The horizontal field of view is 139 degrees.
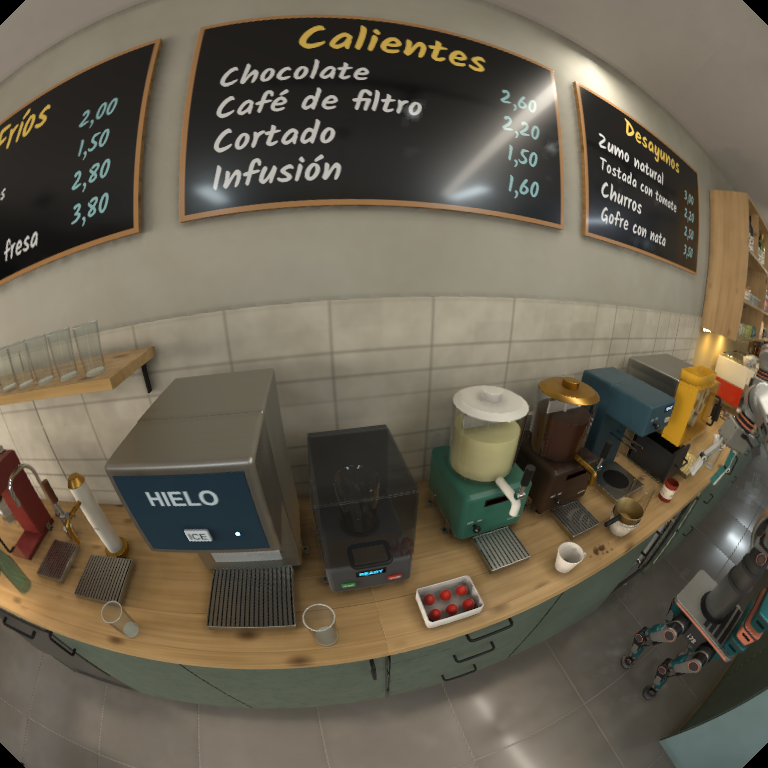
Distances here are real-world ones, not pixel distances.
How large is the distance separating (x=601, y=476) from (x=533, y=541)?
0.490 meters

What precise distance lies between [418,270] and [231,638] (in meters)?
1.122

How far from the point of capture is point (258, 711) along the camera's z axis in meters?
0.814

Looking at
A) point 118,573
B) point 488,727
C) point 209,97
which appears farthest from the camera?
point 488,727

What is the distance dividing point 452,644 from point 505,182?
1.404m

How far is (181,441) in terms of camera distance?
472 millimetres

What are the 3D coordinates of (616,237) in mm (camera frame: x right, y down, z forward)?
(948, -598, 950)

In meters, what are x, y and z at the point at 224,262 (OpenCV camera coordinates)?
(-0.427, -0.325, 0.731)

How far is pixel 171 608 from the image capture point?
579 millimetres

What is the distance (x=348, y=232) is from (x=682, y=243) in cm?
178.9

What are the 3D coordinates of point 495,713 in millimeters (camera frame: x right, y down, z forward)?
(513, 1515, 817)

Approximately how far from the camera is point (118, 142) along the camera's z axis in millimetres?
472

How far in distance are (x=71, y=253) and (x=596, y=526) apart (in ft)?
6.236

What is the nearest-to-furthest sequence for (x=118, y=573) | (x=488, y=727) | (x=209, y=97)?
(x=209, y=97)
(x=118, y=573)
(x=488, y=727)

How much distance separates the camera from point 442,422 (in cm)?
108.1

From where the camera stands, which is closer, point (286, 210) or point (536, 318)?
point (286, 210)

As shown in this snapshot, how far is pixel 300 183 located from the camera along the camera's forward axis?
2.236 feet

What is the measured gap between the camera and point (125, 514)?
2.823 feet

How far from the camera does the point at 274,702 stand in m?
0.739

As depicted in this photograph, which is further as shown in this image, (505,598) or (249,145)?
(505,598)

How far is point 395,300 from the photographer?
2.884 ft

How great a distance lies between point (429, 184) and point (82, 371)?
107.6 cm

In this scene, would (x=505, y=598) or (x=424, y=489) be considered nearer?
(x=505, y=598)
